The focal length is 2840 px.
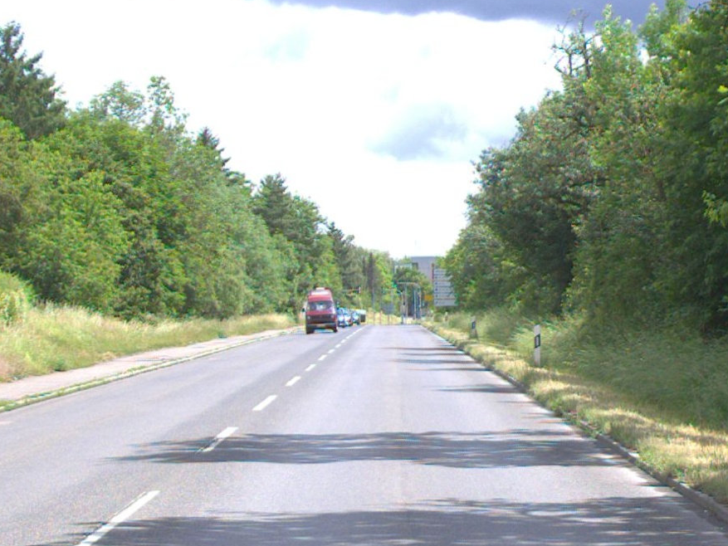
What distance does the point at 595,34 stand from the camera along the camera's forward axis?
75.7m

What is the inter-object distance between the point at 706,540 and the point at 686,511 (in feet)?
7.54

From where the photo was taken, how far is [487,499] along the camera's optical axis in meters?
22.5

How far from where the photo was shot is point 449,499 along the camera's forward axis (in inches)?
882

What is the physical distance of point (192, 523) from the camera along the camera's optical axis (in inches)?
783

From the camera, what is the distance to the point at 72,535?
62.9 feet

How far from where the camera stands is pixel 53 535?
62.9 feet

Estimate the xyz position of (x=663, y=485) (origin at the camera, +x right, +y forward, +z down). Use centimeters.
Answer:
(256, 2419, 180)

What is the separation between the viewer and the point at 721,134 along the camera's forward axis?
1977 inches

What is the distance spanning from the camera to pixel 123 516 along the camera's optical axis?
68.5ft

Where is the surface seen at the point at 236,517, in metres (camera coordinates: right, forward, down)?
(-0.92, 20.69, 1.76)

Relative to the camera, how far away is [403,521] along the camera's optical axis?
1991 centimetres

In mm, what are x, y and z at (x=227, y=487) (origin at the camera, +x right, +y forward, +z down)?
(-1147, 23930, 1795)
